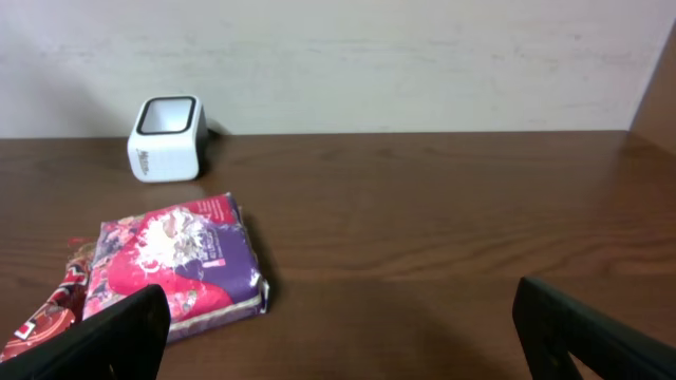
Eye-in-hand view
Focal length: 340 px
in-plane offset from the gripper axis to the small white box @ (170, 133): Left: 22.1 cm, down: 5.1 cm
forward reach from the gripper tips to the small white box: 37.0 cm
